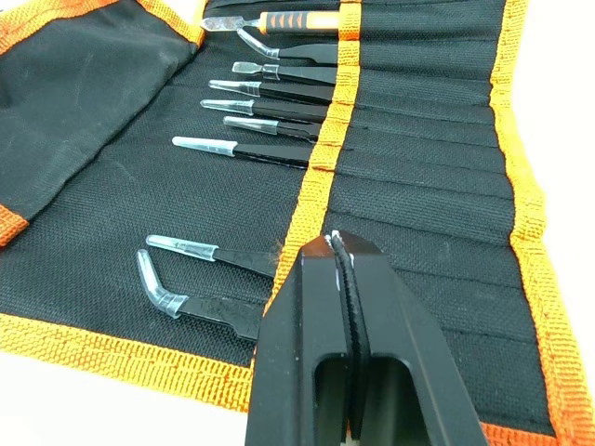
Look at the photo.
Okay, the surface at [290, 111] versus the surface at [201, 168]: which one's closer to the camera? Answer: The surface at [201, 168].
What is the distance between the camera and the surface at [169, 365]? Answer: 9.2 centimetres.
The surface at [212, 19] is how far from the camera? Answer: 19.1 centimetres.
the depth at the surface at [125, 158]? Answer: 13.7 centimetres.
What depth would a depth sensor at the camera report for the surface at [368, 199]? Answer: 12.2 centimetres.
How far is the surface at [212, 19] to the surface at [169, 365]? Answer: 17.3 centimetres.
